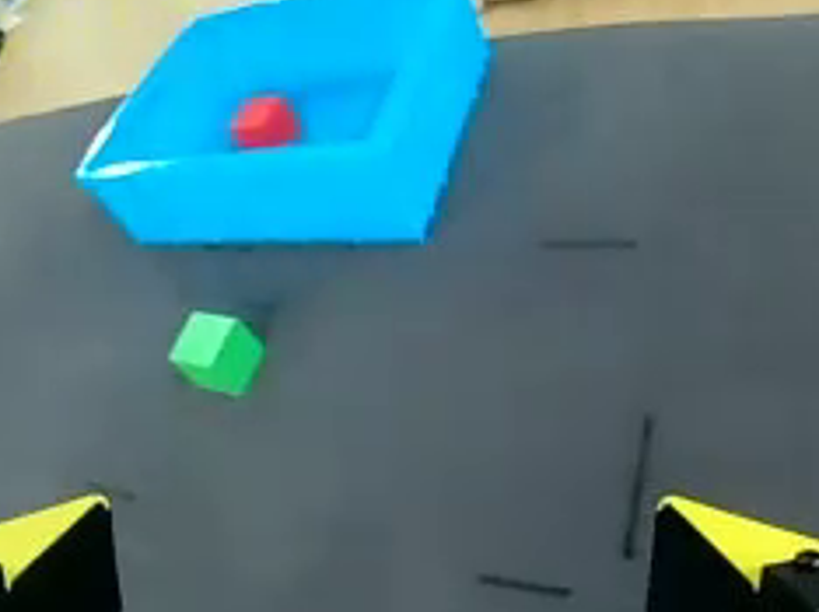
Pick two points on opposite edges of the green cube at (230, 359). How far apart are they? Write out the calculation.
Real size ≈ 4.5 cm
Opposite edges: (179, 334), (258, 373)
Size in the image = sqrt((258 - 179)^2 + (373 - 334)^2) = 88 px
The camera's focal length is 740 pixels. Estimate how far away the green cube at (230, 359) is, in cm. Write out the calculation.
Distance = focal length * real size / size in the image = 740 * 4.5 / 88 = 37.8 cm
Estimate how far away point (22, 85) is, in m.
2.936
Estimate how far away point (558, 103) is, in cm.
42.4
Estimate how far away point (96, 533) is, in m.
0.094
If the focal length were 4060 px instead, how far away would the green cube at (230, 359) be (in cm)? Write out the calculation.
Distance = focal length * real size / size in the image = 4060 * 4.5 / 88 = 207.6 cm
